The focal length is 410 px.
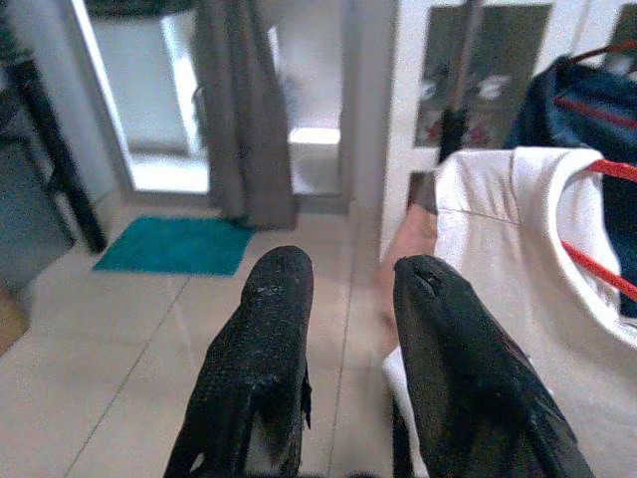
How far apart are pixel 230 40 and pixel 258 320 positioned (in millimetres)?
1224

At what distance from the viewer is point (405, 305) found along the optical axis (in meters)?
0.084

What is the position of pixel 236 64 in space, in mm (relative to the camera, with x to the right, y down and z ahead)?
(-244, -494, 1153)

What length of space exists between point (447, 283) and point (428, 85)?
943 mm

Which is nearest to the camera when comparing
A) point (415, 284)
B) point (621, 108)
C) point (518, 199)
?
point (415, 284)

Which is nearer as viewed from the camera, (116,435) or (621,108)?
(621,108)

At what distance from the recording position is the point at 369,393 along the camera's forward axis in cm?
97.7

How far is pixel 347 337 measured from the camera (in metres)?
1.115

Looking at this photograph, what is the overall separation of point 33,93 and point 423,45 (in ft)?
3.479

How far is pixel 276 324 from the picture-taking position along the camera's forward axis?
0.217 ft

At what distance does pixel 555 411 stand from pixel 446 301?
0.024 m

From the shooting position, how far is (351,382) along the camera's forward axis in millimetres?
1000

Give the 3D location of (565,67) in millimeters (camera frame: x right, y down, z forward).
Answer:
(310, -217, 513)

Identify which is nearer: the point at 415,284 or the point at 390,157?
the point at 415,284

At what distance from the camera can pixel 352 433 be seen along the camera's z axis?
90.1 centimetres

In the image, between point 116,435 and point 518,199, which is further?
point 116,435

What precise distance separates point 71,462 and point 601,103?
1.146m

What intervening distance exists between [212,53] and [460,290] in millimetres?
1234

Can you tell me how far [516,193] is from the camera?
0.268 m

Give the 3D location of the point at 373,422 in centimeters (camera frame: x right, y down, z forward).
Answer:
(11.8, 42.0, 92.1)

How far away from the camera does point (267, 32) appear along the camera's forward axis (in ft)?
3.630

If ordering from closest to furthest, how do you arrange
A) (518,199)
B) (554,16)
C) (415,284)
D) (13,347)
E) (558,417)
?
(558,417) → (415,284) → (518,199) → (554,16) → (13,347)

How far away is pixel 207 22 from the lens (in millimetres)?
1105
